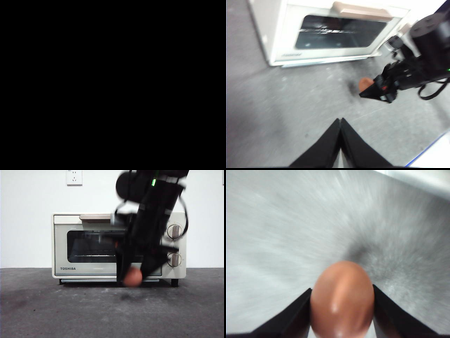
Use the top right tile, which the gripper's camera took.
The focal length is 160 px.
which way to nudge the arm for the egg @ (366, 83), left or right right
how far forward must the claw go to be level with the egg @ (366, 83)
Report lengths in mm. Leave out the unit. 278
